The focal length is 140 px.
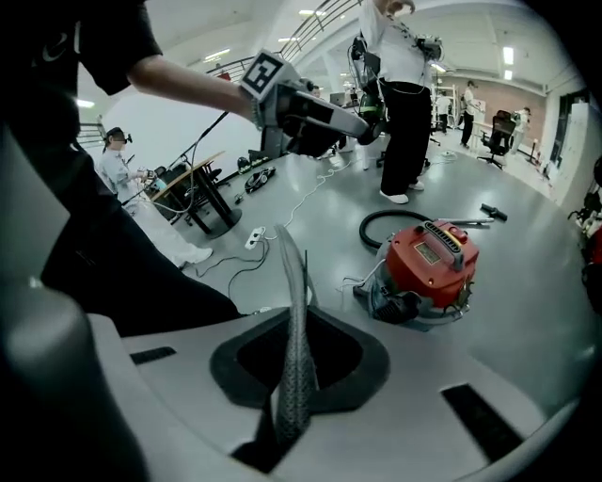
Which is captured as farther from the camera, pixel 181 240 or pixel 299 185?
pixel 299 185

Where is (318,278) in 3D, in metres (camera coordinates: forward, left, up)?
(0.845, -0.100, -0.251)

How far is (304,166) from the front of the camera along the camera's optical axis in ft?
7.978

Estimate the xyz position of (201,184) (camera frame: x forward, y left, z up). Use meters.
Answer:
(1.253, 1.042, 0.542)

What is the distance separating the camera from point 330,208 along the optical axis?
1.298 metres

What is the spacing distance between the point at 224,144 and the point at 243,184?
163.6 cm

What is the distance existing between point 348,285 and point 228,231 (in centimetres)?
146.6

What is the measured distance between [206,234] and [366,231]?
193.1 cm

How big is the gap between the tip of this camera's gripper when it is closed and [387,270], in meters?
0.356

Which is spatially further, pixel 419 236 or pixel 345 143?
pixel 345 143

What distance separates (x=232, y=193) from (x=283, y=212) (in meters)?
1.714

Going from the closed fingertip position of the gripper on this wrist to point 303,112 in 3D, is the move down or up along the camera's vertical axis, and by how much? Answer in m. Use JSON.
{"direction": "up", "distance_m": 0.216}

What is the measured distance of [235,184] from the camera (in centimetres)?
299.5

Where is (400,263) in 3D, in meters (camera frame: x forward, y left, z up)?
(0.304, -0.239, -0.064)

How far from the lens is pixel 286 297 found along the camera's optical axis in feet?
2.698

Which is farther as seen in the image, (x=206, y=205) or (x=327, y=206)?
(x=206, y=205)

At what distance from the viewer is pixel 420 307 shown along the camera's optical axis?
0.252m

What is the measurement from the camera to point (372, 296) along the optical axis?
56.6 centimetres

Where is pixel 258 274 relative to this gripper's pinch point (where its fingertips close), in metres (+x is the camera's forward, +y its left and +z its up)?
(0.899, 0.316, -0.222)

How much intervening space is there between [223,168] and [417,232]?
446.5 cm

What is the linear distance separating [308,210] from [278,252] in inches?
21.05

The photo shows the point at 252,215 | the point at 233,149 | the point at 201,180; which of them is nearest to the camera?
the point at 201,180

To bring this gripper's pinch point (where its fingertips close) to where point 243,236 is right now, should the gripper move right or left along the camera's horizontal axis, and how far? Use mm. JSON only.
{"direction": "left", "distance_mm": 602}

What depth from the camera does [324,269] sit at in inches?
34.26

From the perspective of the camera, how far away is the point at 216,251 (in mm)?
1374

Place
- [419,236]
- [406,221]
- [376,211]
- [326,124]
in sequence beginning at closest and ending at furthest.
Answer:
[326,124]
[419,236]
[406,221]
[376,211]

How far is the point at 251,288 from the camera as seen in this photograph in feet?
3.064
